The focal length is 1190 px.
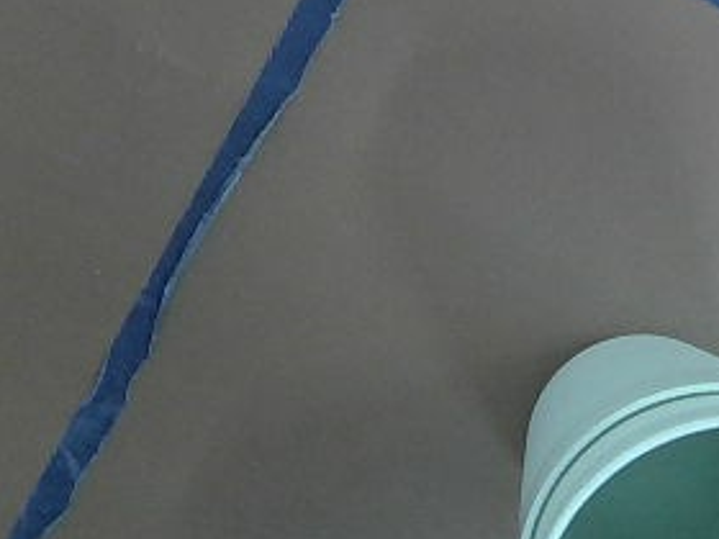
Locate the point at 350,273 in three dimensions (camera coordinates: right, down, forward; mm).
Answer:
(-2, 1, 314)

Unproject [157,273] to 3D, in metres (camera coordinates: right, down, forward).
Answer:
(-0.050, 0.001, 0.314)

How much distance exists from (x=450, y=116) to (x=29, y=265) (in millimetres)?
112

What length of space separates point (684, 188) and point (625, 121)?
2.4 cm

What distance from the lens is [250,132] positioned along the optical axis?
0.308 m

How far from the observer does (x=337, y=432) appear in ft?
1.053

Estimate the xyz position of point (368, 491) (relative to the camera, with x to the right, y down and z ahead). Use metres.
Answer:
(0.003, 0.058, 0.323)

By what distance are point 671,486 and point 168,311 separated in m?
0.136

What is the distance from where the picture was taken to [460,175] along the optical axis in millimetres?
309

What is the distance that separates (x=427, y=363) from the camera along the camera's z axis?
318mm

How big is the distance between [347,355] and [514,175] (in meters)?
0.064

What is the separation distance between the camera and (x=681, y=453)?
305 mm

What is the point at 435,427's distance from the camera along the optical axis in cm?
32.0

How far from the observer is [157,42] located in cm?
30.5

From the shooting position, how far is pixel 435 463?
0.322 meters

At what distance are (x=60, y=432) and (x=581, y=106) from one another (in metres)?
0.157

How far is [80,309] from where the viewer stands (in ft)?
1.037

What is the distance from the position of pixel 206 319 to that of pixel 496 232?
0.254 feet
